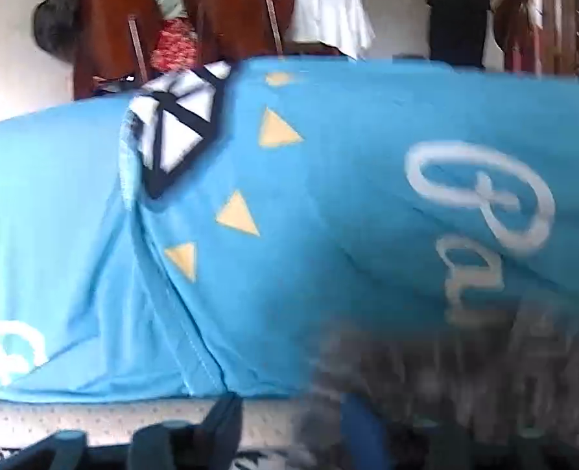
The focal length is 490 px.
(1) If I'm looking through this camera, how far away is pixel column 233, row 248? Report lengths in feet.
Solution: 0.8 ft.
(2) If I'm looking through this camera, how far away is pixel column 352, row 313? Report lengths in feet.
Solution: 0.8 ft.
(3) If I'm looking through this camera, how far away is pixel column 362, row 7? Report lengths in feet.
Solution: 5.4 ft.
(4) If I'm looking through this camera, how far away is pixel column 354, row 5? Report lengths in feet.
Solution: 5.4 ft.
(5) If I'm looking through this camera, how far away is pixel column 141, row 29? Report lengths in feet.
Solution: 4.6 ft.
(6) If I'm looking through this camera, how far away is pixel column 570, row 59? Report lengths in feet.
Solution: 11.4 ft.
